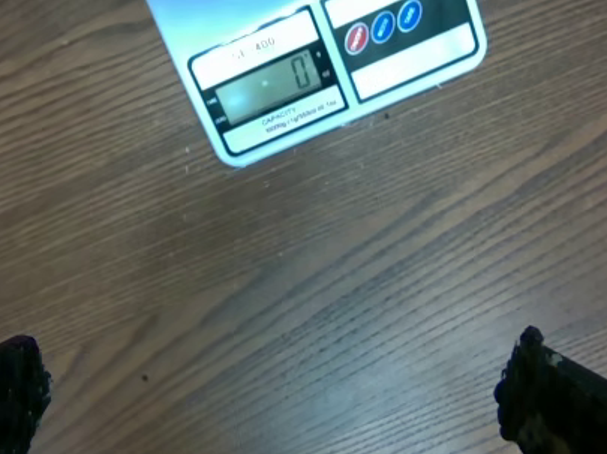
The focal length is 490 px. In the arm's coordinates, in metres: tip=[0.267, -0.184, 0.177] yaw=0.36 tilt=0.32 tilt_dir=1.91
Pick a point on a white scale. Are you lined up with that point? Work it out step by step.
White scale: pixel (313, 35)
Spot straight below the gripper: (279, 207)
Gap right in the picture ≈ 0.016 m
Gap up in the picture ≈ 0.091 m
Picture right, in the arm's axes = (cos(yaw), sin(yaw)) = (cos(0.36), sin(0.36)) = (0.936, 0.352)
Picture up, in the arm's axes = (-sin(yaw), cos(yaw)) = (-0.352, 0.936)
Move = gap right * picture right + gap up * picture up = 0.016 * (0.936, 0.352) + 0.091 * (-0.352, 0.936) = (-0.017, 0.091) m
Target = tip + move = (0.267, -0.184) + (-0.017, 0.091) = (0.250, -0.093) m
Distance to move = sqrt((-0.017)^2 + 0.091^2) = 0.093 m
Lined up (within 0.02 m)? 0.093 >= 0.02, so no
